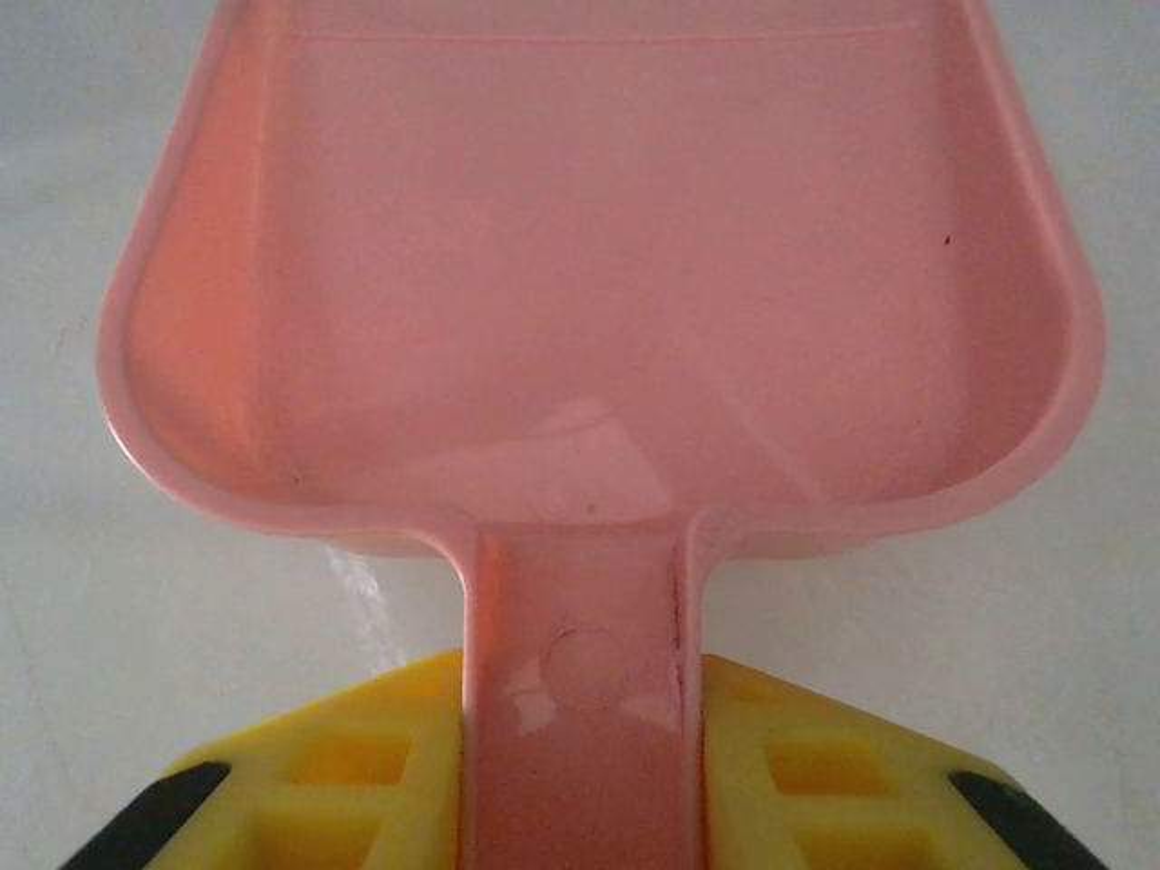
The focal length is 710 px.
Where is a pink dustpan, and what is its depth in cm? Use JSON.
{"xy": [593, 299], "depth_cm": 12.7}
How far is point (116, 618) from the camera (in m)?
0.162
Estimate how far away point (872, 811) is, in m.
0.063
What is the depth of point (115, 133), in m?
0.178
